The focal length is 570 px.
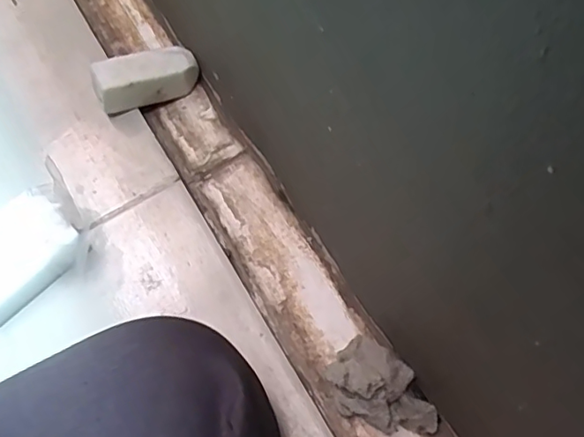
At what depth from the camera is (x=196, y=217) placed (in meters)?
0.495

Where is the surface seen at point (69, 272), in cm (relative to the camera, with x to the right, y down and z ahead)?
(-19.0, 4.6, 47.7)

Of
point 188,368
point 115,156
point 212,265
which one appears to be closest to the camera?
point 188,368

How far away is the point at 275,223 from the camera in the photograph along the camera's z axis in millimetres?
502

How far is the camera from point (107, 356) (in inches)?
12.44

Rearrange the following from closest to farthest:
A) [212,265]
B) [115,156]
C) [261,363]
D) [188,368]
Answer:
[188,368]
[261,363]
[212,265]
[115,156]

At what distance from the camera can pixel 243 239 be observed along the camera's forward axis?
499 mm

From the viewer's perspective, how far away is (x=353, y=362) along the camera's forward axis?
0.414 meters

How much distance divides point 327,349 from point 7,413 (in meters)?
0.236

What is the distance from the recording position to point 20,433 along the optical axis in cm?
29.0

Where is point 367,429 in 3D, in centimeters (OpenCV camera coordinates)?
(5.6, 15.7, 42.3)

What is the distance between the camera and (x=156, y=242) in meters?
0.481

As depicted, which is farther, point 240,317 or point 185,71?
point 185,71

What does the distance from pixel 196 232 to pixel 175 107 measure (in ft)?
0.476

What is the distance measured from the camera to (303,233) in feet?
1.617

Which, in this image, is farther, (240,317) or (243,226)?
(243,226)

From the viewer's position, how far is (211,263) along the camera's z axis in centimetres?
47.2

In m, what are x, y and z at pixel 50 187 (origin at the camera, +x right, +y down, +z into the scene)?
(-0.203, -0.026, 0.471)

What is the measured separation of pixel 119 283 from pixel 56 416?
0.690 feet

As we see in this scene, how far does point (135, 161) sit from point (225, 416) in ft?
0.977

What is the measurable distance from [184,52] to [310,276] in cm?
24.4

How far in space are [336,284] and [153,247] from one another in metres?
0.158
